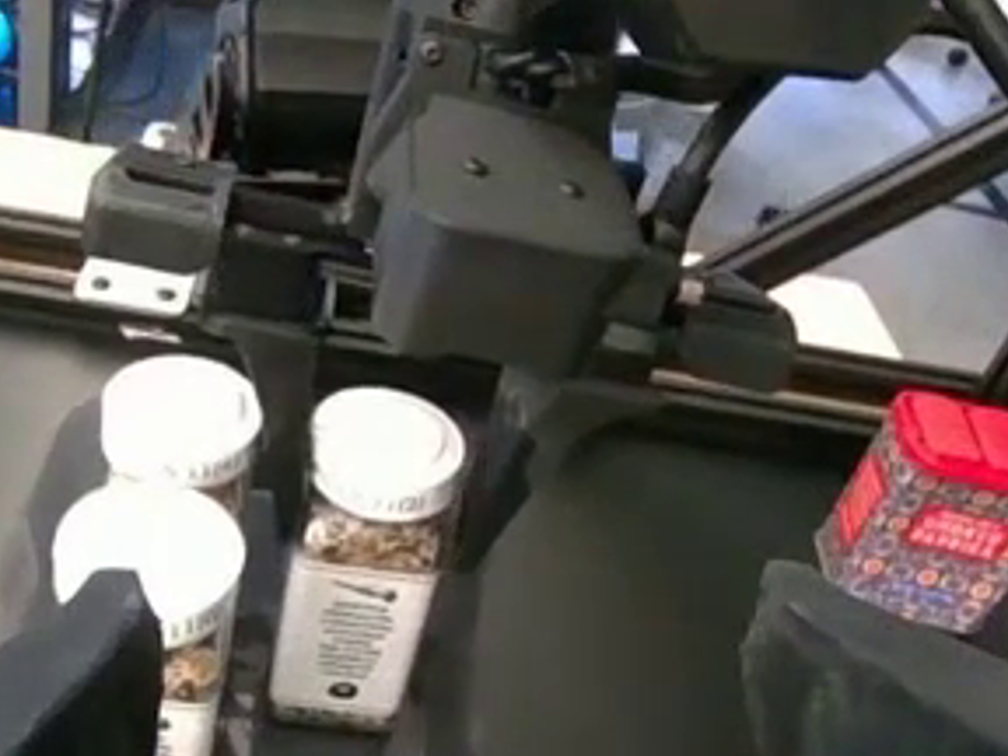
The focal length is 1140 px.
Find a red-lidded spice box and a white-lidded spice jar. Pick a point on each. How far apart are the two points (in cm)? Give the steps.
Red-lidded spice box: at (960, 491), depth ≈ 42.2 cm
White-lidded spice jar: at (386, 439), depth ≈ 32.3 cm
Offset in the image plane ≈ 22.0 cm
Depth offset = 42.2 - 32.3 = 9.9 cm
Straight-line distance = √(offset in the image plane² + depth offset²) = √(22.0² + 9.9²) = 24.1 cm
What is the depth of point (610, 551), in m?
0.47
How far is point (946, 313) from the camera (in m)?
2.47
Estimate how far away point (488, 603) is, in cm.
43.3
